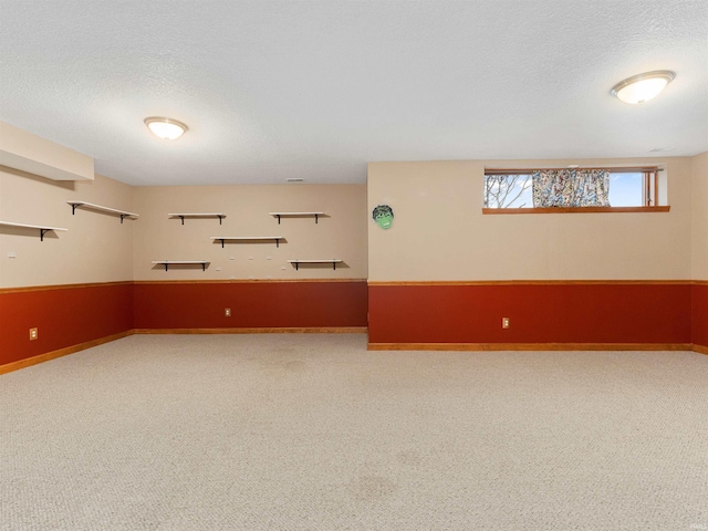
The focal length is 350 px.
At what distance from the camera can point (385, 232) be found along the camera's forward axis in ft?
16.1

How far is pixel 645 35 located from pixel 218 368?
4.61 metres

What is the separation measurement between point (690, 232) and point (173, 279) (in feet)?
25.8

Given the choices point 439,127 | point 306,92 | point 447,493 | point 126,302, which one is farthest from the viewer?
point 126,302

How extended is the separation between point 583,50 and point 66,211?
19.8 ft

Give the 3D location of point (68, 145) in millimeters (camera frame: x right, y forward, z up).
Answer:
(-3309, 4070, 1389)

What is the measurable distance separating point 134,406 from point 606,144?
5667mm

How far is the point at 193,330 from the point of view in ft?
20.1

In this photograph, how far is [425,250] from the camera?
16.1 feet

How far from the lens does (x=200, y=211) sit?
6180mm

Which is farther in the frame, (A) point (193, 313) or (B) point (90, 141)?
(A) point (193, 313)

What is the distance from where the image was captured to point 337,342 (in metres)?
5.34

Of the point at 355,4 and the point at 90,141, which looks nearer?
the point at 355,4

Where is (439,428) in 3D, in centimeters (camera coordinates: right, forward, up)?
(61, 249, -115)

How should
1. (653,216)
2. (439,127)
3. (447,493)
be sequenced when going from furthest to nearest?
1. (653,216)
2. (439,127)
3. (447,493)

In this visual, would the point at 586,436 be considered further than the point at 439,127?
No

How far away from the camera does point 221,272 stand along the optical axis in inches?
243

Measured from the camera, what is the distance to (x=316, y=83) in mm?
2732

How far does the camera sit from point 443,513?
5.37 ft

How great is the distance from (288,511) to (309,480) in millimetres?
244

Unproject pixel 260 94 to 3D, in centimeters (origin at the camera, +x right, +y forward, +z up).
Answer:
(-77, 290, 141)

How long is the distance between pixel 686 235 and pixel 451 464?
196 inches

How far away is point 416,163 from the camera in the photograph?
4891 millimetres
